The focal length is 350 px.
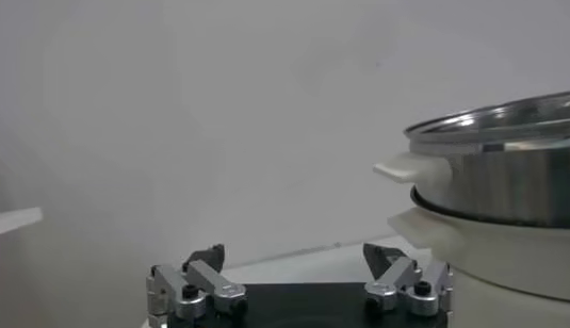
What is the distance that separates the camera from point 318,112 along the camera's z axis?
651 mm

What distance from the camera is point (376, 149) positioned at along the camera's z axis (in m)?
0.66

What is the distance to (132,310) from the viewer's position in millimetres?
693

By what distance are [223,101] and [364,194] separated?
1.045 feet

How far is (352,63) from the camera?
0.64 m

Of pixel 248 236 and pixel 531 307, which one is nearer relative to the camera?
pixel 531 307

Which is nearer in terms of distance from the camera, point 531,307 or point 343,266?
point 531,307

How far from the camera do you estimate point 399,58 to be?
641mm

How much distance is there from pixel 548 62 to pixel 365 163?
0.38 meters

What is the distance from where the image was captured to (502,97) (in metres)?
0.65

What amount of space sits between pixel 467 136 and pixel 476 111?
0.23 m

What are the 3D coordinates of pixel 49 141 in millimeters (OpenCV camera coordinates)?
(-444, -43, 645)

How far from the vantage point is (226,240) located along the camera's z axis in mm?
678

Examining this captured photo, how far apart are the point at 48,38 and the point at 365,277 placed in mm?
687

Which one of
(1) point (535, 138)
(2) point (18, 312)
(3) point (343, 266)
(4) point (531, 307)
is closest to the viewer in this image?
(1) point (535, 138)

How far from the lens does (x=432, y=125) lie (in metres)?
0.44

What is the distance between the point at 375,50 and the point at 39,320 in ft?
2.78

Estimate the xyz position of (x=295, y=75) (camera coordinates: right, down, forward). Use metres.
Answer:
(0.019, -0.162, 0.641)

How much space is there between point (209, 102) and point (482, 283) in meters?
0.51

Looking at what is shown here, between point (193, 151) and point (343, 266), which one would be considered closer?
point (343, 266)

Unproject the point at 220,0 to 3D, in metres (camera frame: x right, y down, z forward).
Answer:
(-0.116, -0.290, 0.621)

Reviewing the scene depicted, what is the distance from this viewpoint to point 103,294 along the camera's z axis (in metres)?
0.69

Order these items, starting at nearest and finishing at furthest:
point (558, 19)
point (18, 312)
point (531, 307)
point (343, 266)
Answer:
point (531, 307) < point (343, 266) < point (558, 19) < point (18, 312)
